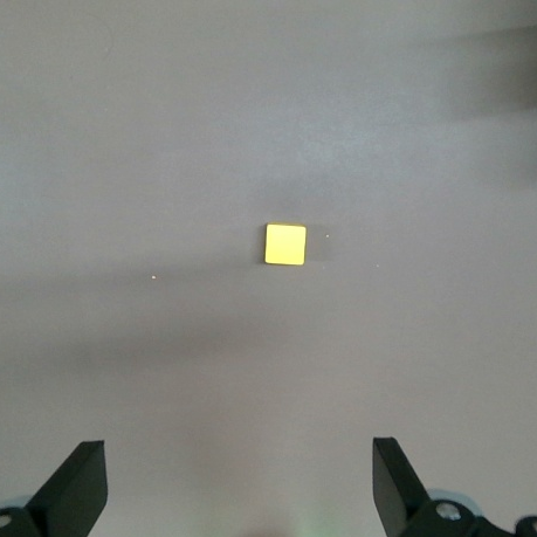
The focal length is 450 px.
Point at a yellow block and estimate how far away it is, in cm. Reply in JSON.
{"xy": [286, 239], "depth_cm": 57.8}
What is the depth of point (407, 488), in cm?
11.8
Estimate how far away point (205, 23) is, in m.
0.569
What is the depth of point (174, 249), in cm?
62.7
